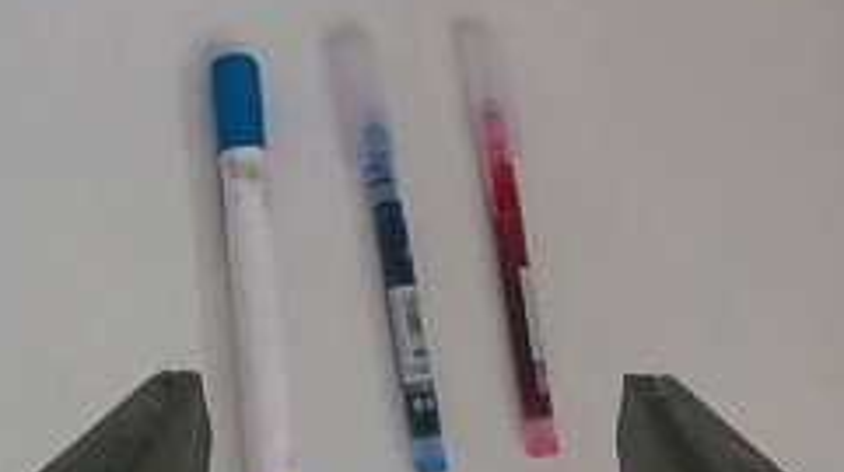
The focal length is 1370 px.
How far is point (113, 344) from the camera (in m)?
0.40
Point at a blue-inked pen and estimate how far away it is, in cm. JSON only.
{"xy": [355, 61], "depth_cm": 44.7}
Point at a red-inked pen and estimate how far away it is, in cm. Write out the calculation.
Position in the image: (478, 43)
Edges: (477, 23), (548, 454)
Span in pixels = √((548 - 477)² + (454 - 23)²) = 437 px
Actual span ≈ 14.6 cm
Depth = focal length × actual span / span in pixels = 1370 × 14.6 / 437 = 45.8 cm
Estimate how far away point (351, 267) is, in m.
0.42
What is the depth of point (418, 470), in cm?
40.8
